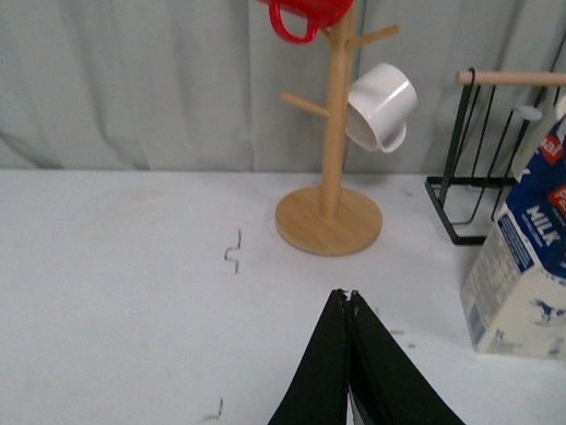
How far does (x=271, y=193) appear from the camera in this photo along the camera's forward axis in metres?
0.569

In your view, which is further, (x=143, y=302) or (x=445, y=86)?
(x=445, y=86)

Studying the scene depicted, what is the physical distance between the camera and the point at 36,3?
448 mm

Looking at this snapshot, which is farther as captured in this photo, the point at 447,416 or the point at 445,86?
the point at 445,86

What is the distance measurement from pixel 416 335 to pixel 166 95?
382 millimetres

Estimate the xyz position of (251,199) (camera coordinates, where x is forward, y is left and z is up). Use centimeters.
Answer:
(55.9, 3.9, 1.7)

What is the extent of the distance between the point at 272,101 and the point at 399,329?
0.293 m

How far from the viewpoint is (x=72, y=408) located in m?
0.337

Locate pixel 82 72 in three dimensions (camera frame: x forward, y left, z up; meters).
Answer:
(0.501, 0.229, 0.160)

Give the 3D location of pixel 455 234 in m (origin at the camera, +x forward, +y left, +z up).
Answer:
(0.489, -0.195, -0.025)

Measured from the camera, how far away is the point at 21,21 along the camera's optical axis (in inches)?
18.09

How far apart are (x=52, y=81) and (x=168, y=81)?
134 millimetres

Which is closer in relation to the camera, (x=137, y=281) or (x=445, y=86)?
(x=137, y=281)

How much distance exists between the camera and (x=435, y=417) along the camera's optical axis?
6.4cm

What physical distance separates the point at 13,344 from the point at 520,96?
0.578 m

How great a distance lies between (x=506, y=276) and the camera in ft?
1.095

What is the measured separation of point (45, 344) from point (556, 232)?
1.384ft

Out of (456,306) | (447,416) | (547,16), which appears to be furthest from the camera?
(547,16)

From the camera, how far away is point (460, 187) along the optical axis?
57.7cm

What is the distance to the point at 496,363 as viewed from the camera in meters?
0.365

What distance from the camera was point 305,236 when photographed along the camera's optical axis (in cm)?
48.0

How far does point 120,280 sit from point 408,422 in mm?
424

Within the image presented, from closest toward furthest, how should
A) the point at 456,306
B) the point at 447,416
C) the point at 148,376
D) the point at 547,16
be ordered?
1. the point at 447,416
2. the point at 148,376
3. the point at 456,306
4. the point at 547,16
